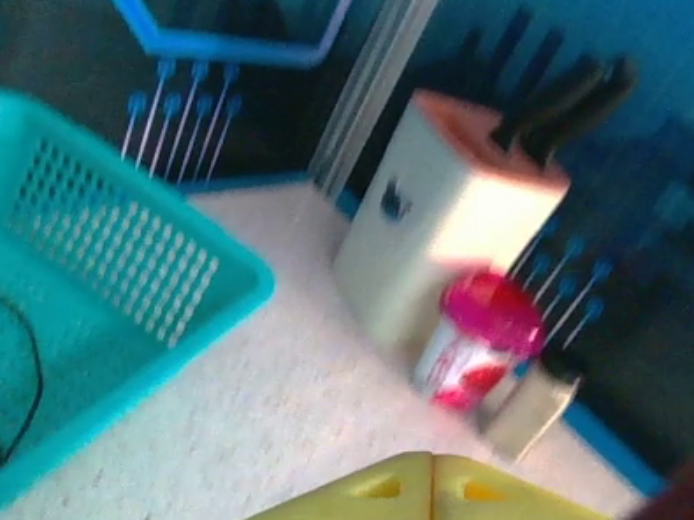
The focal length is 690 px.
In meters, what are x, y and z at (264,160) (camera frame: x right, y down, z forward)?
(-0.094, -0.116, 0.808)

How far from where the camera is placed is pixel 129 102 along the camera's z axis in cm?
62.8

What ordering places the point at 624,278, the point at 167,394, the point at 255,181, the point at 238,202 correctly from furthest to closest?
the point at 255,181, the point at 238,202, the point at 624,278, the point at 167,394

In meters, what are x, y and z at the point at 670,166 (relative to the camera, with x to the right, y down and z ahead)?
(0.306, -0.089, 0.616)

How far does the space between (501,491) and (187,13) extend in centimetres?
59.7

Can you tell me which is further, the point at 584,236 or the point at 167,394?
the point at 584,236

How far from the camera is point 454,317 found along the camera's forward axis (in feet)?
1.821

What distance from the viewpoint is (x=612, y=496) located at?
611 mm

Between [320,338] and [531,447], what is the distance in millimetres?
208

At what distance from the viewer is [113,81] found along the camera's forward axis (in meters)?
0.602

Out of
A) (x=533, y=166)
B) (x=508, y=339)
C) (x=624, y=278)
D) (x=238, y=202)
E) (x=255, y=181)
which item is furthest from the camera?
(x=255, y=181)

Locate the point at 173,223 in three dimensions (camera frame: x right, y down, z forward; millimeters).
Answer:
(-122, -26, 503)

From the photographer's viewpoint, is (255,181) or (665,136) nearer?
(665,136)

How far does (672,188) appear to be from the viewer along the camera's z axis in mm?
619

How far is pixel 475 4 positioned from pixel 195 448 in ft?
1.728

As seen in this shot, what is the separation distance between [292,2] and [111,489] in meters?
0.468

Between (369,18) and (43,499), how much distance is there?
571mm

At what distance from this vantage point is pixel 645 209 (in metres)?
0.639

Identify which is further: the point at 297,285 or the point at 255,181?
the point at 255,181

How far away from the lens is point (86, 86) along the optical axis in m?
0.588

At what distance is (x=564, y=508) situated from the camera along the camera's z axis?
0.239 feet

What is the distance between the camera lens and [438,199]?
56.4cm

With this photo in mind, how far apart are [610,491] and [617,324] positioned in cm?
16.5
